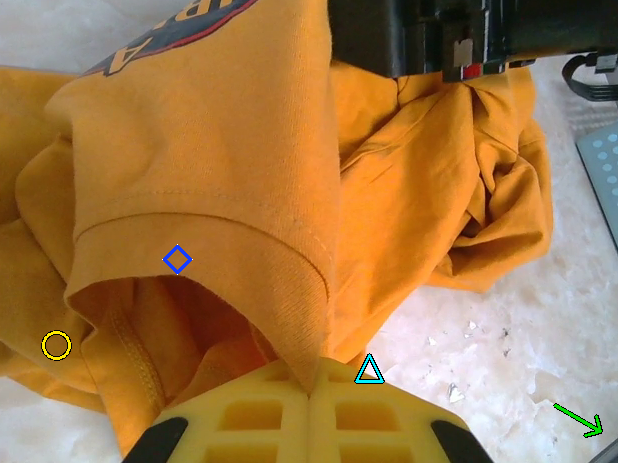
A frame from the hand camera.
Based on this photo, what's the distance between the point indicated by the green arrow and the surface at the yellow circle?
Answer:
45 cm
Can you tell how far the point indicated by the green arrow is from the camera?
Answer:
36 cm
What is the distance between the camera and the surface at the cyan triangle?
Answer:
26 cm
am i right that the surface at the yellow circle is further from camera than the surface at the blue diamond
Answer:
yes
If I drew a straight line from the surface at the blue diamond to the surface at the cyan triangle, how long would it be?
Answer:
21 cm
